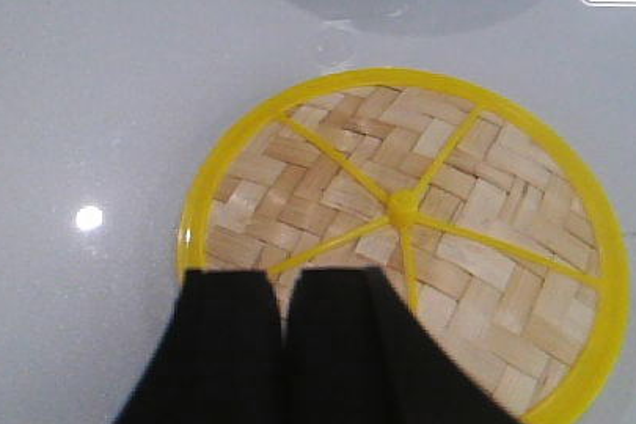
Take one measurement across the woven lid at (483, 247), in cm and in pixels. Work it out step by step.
True size ≈ 21.6 cm
Edge pixels: (231, 130), (625, 314)
Size in pixels = √((625 − 231)² + (314 − 130)²) = 435 px
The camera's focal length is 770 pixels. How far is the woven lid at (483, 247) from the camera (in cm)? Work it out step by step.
Distance from the camera = focal length × true size ÷ size in pixels = 770 × 21.6 ÷ 435 = 38.2 cm
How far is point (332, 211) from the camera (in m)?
0.38
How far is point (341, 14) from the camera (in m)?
0.51
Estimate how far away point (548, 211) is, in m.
0.39
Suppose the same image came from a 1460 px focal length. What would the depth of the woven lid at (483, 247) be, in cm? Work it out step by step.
Distance from the camera = focal length × true size ÷ size in pixels = 1460 × 21.6 ÷ 435 = 72.5 cm
